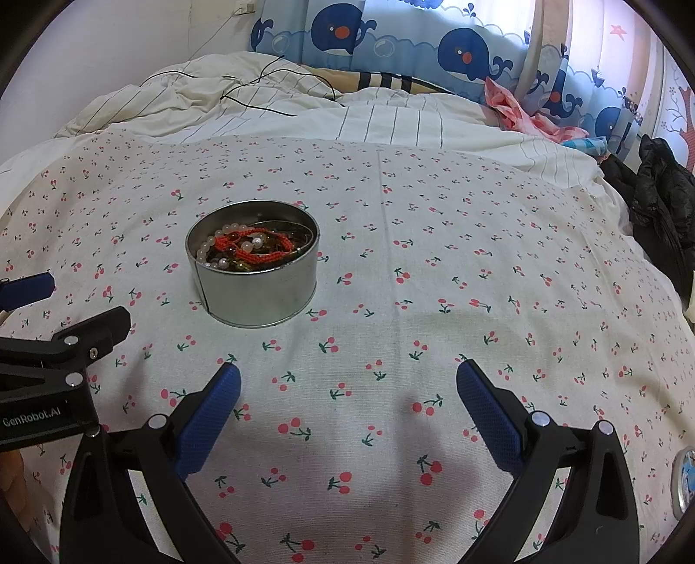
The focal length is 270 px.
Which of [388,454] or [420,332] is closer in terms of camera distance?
[388,454]

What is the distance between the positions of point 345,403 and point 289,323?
0.224 feet

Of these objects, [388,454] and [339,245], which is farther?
[339,245]

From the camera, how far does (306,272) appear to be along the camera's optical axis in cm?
17.5

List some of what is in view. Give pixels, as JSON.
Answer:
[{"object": "black jacket", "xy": [660, 195]}]

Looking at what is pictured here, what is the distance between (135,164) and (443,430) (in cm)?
62.7

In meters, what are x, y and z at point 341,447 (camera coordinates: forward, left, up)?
(0.126, 0.004, -0.084)

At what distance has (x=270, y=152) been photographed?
14.27 inches

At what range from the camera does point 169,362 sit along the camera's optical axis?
14.4cm

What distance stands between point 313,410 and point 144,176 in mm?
423

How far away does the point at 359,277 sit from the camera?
8.25 inches

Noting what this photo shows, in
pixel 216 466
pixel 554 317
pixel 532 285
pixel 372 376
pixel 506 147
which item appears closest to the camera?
pixel 216 466

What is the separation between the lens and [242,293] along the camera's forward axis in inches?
6.14

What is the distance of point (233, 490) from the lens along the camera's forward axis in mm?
101

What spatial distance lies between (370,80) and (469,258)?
85.6 centimetres

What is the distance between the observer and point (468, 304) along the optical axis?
18.8cm

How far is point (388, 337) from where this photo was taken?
0.559ft

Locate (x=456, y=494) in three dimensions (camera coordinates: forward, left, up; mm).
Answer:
(100, -56, -105)
